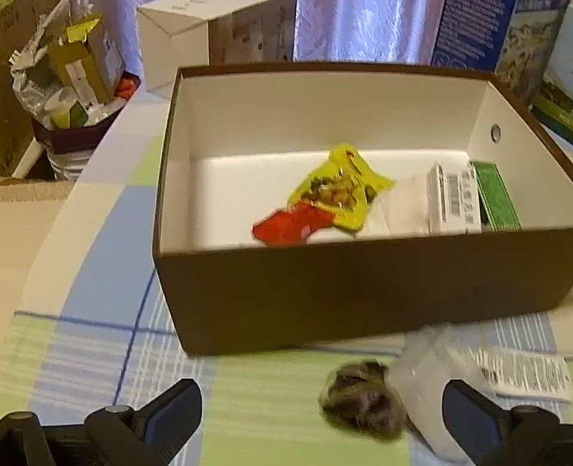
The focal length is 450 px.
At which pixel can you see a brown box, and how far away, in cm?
(370,293), 29.3 cm

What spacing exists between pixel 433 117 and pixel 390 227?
176 mm

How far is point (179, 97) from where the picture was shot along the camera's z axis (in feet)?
1.316

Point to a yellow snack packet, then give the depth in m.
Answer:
(341, 186), 0.435 m

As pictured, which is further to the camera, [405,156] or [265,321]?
[405,156]

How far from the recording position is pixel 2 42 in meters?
0.880

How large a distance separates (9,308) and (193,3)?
57.3 cm

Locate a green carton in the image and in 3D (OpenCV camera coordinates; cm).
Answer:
[496, 194], at (19.6, -4.0, 38.5)

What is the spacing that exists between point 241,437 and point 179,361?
0.077 meters

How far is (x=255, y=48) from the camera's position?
56.0 centimetres

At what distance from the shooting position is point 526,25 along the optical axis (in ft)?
1.503

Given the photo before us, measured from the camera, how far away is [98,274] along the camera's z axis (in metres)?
0.380

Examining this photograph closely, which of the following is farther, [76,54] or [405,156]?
[76,54]

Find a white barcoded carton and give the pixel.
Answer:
[454,197]

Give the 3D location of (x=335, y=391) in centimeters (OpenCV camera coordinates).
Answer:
(3.1, 10.2, 27.5)

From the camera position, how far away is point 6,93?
93.3 centimetres

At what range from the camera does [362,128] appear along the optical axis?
48.4 cm

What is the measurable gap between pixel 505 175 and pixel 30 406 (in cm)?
50.6

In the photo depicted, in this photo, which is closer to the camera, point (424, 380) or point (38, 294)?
point (424, 380)

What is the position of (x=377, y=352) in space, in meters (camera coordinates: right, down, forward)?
(0.071, 0.093, 0.336)

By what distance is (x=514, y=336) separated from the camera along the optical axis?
343mm

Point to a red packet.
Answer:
(287, 224)
